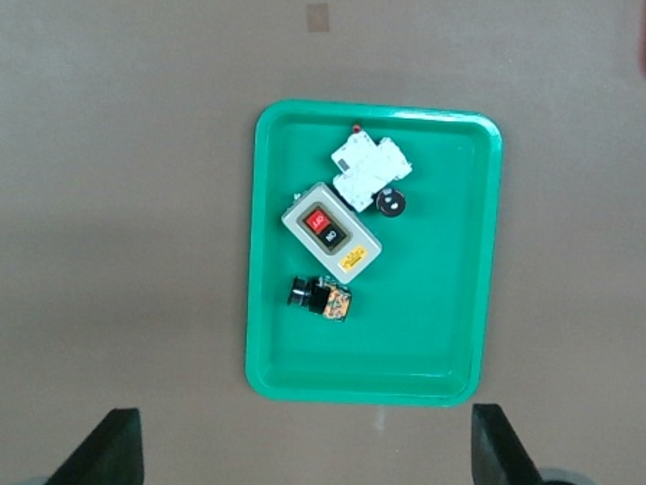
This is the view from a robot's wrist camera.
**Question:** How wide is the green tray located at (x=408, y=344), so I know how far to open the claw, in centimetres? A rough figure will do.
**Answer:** 26 cm

